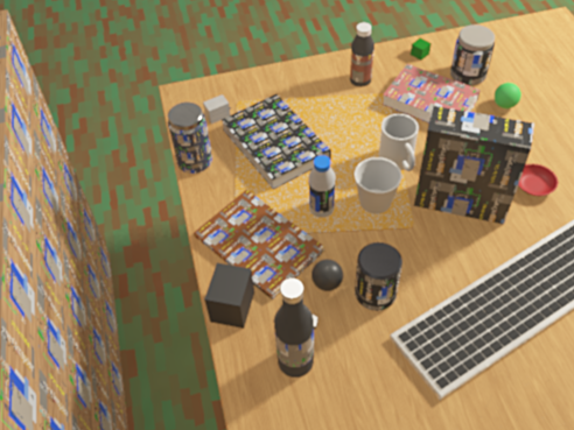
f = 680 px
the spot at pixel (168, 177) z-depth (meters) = 2.19
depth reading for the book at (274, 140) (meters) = 1.40
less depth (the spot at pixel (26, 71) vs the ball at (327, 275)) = ball at (327, 275)
